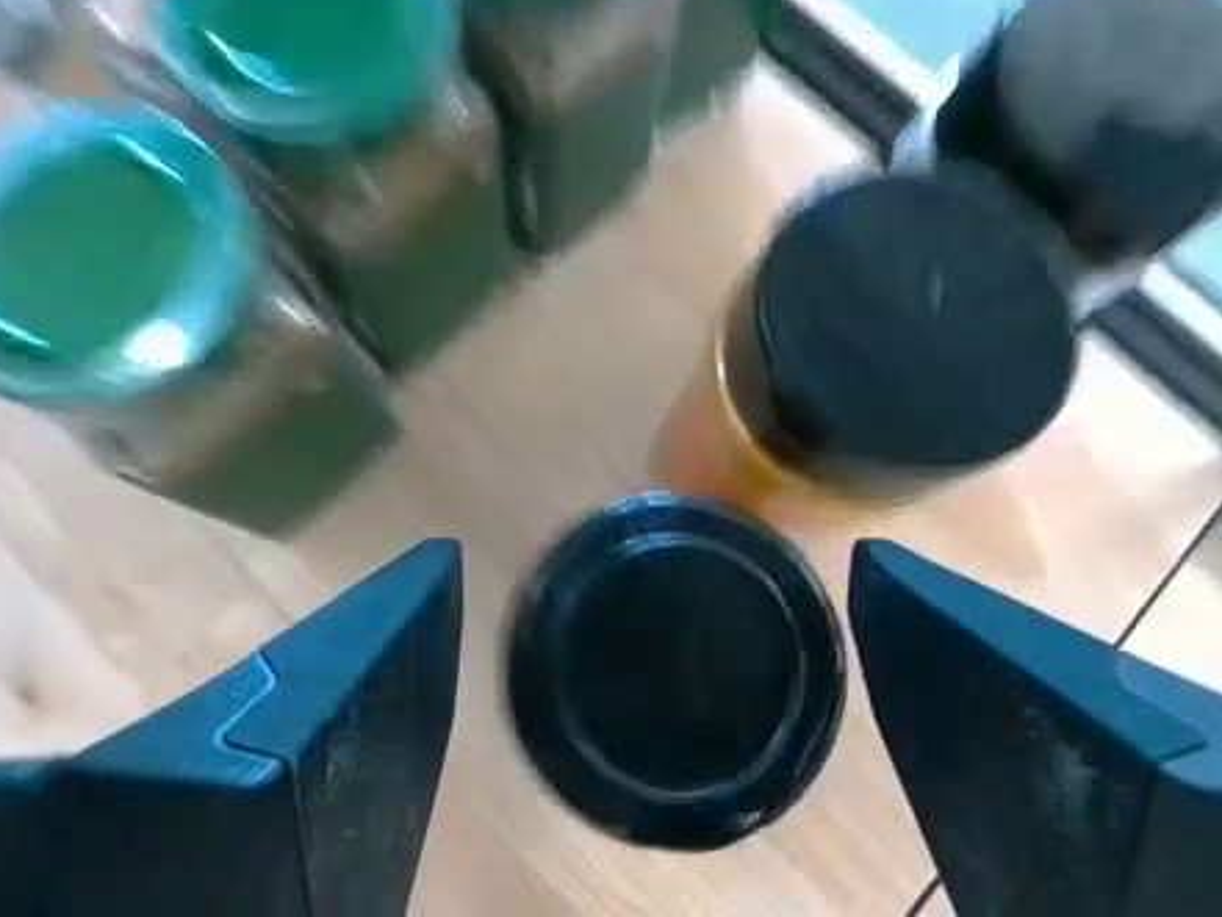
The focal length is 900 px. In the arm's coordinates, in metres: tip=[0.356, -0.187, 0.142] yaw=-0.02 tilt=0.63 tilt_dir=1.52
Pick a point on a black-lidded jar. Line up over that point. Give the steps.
Black-lidded jar: at (677, 666)
Spot straight below the gripper: (655, 577)
Gap right in the picture ≈ 0.003 m
Gap up in the picture ≈ -0.011 m
Picture right, in the arm's axes = (cos(yaw), sin(yaw)) = (cos(-0.02), sin(-0.02)) = (1.000, -0.020)
Picture up, in the arm's axes = (-sin(yaw), cos(yaw)) = (0.020, 1.000)
Move = gap right · picture right + gap up · picture up = 0.003 · (1.000, -0.020) + (-0.011) · (0.020, 1.000) = (0.003, -0.011) m
New position = tip + move = (0.356, -0.187) + (0.003, -0.011) = (0.359, -0.198) m
Distance to move = √(0.003² + (-0.011)²) = 0.011 m
Lined up before moving (within 0.02 m)? 0.011 < 0.02, so yes
